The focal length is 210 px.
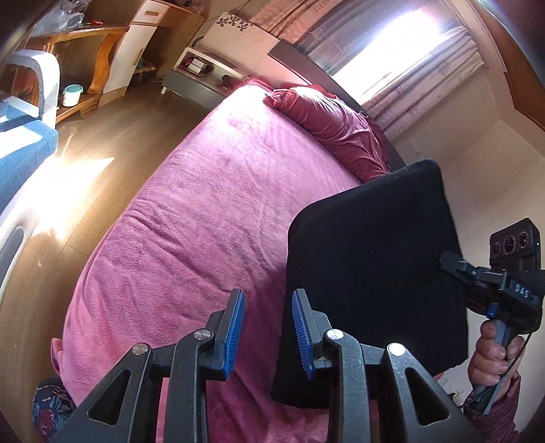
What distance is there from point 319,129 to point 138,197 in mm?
1027

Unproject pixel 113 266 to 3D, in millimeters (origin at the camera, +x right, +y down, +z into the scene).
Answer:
(-167, 31, 180)

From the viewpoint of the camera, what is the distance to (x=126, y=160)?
76.0 cm

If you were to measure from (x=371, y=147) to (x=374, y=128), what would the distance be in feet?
1.81

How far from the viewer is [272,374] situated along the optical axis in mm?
222

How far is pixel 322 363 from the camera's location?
0.220ft

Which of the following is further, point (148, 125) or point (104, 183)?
point (148, 125)

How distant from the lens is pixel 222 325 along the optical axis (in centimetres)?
8.7

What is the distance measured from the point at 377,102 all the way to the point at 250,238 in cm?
195.5

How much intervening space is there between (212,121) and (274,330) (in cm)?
50.0

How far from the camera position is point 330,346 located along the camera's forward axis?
0.07 m

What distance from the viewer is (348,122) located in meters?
1.06

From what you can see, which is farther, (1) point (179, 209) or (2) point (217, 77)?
(2) point (217, 77)

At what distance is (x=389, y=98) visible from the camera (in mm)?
1369

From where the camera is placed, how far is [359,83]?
135.3 cm

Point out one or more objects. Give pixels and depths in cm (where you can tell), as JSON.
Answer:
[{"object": "black pants", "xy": [371, 273]}, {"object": "darker pink pillow", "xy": [337, 130], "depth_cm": 101.5}, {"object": "bed", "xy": [211, 204], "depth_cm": 31.5}, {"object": "small nightstand", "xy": [201, 77], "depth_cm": 116.4}, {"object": "wooden floor", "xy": [112, 143], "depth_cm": 74.3}]

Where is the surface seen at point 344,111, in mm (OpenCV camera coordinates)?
(465, -767, 1049)

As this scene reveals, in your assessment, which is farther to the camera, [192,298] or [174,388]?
[192,298]
